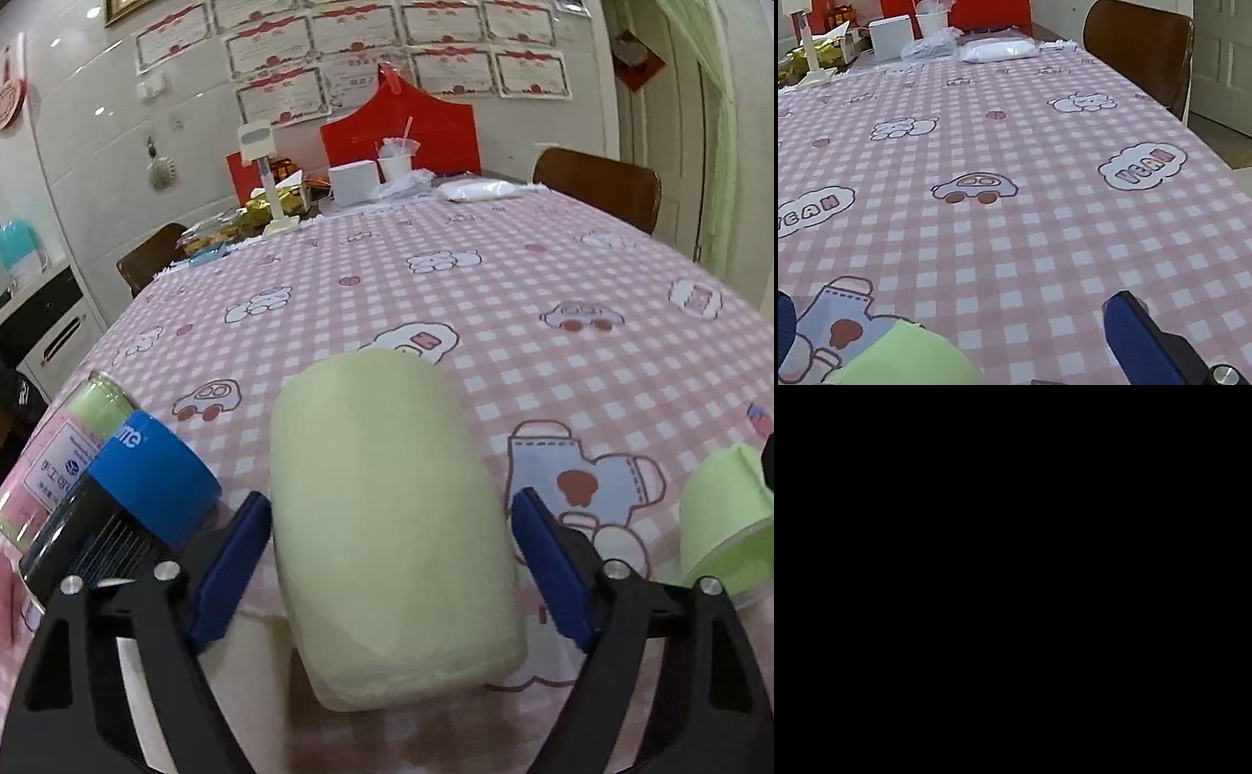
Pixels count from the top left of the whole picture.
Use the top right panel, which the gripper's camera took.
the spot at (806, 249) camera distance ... 26 centimetres
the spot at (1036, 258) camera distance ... 24 centimetres
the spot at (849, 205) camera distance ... 31 centimetres
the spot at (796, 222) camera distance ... 29 centimetres
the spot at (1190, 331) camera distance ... 19 centimetres
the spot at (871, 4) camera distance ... 109 centimetres
